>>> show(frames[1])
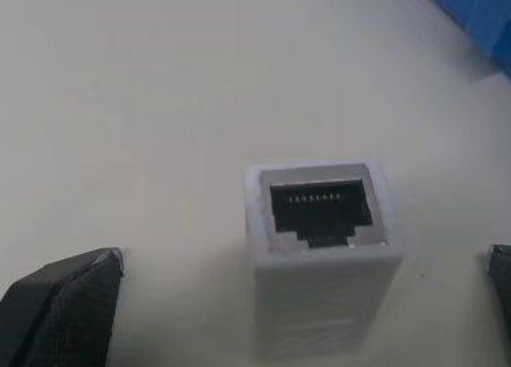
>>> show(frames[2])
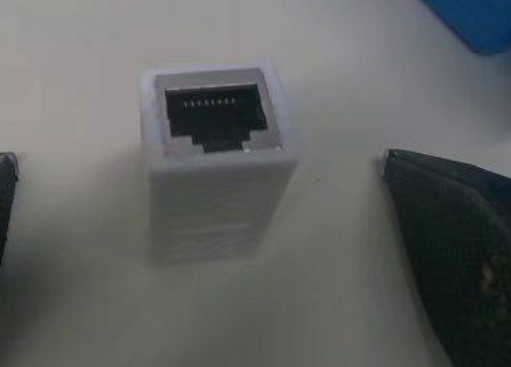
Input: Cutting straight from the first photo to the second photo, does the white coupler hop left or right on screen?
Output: Left.
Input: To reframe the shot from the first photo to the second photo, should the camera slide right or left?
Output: Right.
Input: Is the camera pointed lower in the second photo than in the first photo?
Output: Yes.
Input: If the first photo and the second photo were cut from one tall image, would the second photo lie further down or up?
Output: Down.
